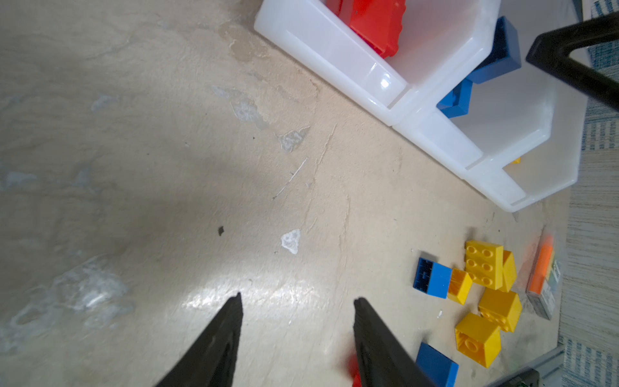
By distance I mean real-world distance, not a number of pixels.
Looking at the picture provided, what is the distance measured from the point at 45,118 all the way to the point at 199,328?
0.131m

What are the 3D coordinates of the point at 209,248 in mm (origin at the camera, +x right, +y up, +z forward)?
(-56, -36, 137)

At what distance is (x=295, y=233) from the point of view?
0.165m

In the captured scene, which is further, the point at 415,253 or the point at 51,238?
the point at 415,253

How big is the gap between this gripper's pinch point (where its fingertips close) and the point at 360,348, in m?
0.028

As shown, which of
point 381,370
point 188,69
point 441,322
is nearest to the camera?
point 381,370

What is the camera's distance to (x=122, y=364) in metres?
0.117

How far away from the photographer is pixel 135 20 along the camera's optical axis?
0.117m

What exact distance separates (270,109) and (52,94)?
11.0cm

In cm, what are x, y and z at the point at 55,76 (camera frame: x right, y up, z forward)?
(-11.5, 4.9, 10.3)

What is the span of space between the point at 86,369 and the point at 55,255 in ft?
0.187

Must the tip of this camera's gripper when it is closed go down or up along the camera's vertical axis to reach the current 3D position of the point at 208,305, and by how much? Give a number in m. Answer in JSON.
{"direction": "down", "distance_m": 0.019}

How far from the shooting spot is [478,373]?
31.3 cm

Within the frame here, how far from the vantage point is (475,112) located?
0.752 feet

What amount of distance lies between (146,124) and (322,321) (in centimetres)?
18.1

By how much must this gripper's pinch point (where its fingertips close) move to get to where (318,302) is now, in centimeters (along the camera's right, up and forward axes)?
(1.7, -3.7, 8.2)

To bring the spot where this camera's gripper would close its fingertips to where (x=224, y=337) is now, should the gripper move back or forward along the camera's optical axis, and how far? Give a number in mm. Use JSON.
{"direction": "back", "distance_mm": 19}

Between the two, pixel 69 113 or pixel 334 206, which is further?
pixel 334 206

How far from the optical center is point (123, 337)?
11.7 centimetres

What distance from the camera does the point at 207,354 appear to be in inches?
2.52

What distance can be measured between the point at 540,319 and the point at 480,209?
1.102 ft

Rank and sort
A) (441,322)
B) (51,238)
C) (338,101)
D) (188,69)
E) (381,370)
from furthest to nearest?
(441,322) → (338,101) → (188,69) → (51,238) → (381,370)

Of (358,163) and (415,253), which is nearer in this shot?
(358,163)

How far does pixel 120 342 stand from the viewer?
0.116m

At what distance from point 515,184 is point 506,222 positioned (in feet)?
0.478

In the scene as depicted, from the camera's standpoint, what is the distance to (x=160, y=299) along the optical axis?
0.409ft

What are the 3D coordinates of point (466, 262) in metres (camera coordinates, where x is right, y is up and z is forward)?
(0.221, -0.092, 0.284)
